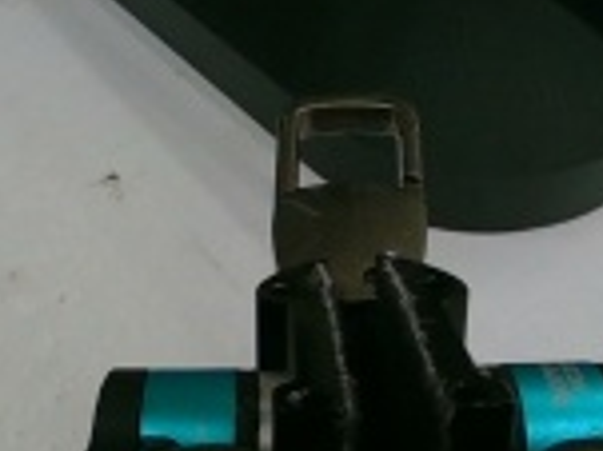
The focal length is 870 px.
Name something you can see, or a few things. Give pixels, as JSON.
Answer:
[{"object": "padlock", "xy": [349, 201]}]

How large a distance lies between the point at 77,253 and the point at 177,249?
34 millimetres

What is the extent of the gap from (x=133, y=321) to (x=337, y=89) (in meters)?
0.12

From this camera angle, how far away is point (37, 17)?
365mm

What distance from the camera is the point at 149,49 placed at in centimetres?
35.1

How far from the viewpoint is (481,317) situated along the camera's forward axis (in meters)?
0.27

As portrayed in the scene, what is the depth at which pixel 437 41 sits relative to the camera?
1.138ft

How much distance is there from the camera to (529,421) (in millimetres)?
84

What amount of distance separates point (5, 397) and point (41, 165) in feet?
0.31

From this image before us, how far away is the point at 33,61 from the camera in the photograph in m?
0.35

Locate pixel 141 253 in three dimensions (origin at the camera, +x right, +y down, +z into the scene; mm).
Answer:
(-54, 10, 290)

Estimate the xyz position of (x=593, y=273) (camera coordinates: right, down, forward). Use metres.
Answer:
(0.093, 0.016, 0.282)

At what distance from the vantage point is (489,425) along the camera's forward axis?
0.08 meters

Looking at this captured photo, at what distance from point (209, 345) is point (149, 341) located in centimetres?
1.9

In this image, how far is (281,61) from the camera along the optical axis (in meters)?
0.34
